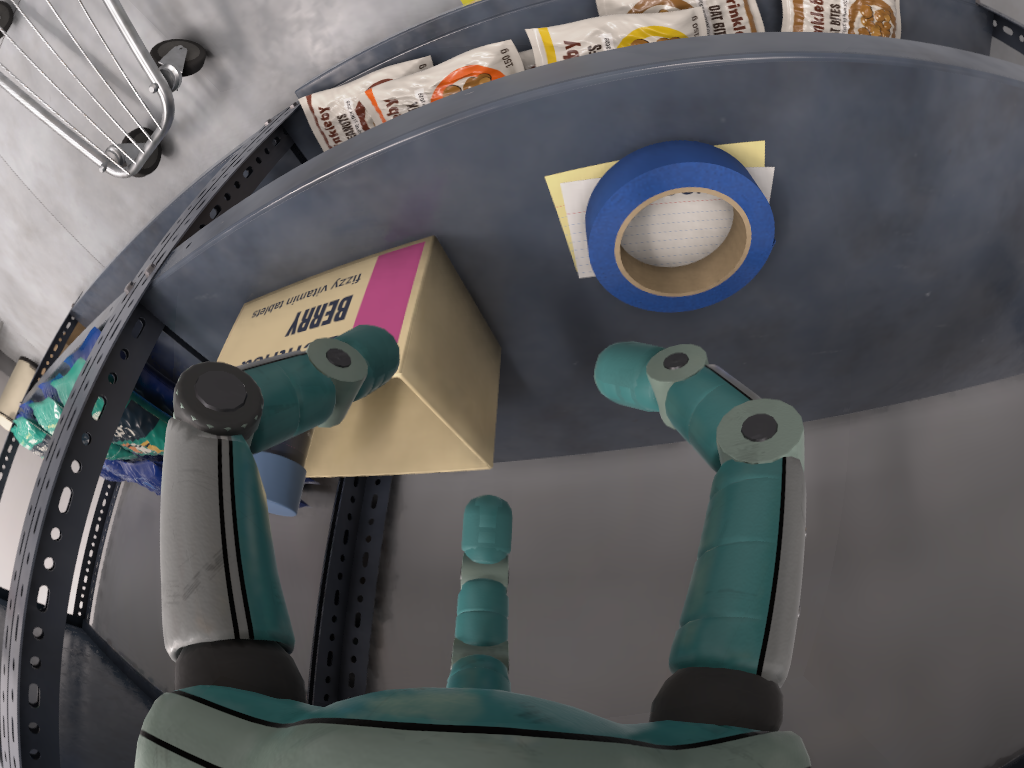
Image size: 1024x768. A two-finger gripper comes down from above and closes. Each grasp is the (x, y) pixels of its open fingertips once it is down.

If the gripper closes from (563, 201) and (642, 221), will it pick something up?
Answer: Yes

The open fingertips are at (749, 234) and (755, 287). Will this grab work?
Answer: No

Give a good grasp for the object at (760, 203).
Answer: [[577, 261], [638, 239]]

